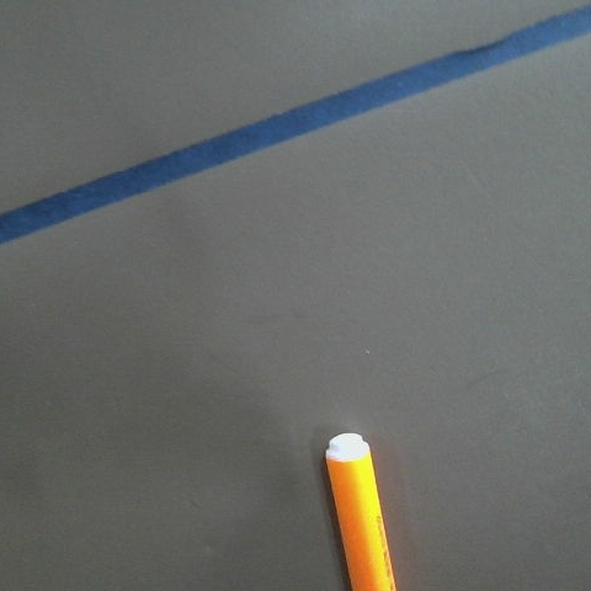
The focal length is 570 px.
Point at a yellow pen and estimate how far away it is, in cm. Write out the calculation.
Position in the image: (350, 467)
Opposite edges: (337, 518), (379, 509)
Apparent size = sqrt((379 - 337)**2 + (518 - 509)**2) = 43 px
True size ~ 1.5 cm
Depth = focal length * true size / apparent size = 570 * 1.5 / 43 = 19.9 cm
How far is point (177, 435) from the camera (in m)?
0.209
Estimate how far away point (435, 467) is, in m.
0.215
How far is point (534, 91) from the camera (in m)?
0.213
